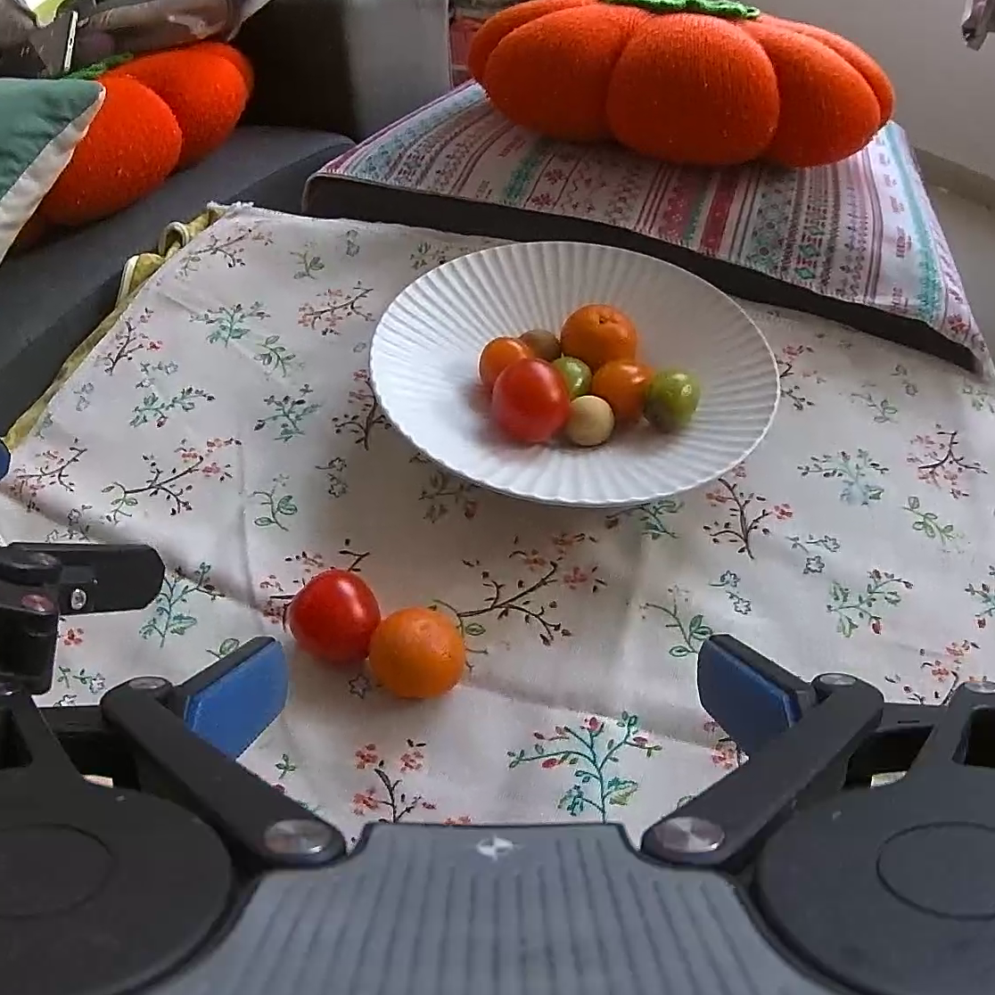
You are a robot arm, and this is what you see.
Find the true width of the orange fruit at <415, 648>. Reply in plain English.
The physical width of the orange fruit at <415, 648> comes out to 1.4 in.
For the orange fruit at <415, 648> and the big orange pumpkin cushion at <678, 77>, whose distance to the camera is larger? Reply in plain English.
Depth comparison of the orange fruit at <415, 648> and the big orange pumpkin cushion at <678, 77>: the farther is the big orange pumpkin cushion.
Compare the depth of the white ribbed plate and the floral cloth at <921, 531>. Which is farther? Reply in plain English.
When the white ribbed plate and the floral cloth at <921, 531> are compared by camera distance, the farther is the white ribbed plate.
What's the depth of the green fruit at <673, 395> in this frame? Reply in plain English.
The green fruit at <673, 395> appears at a camera distance of 12.3 in.
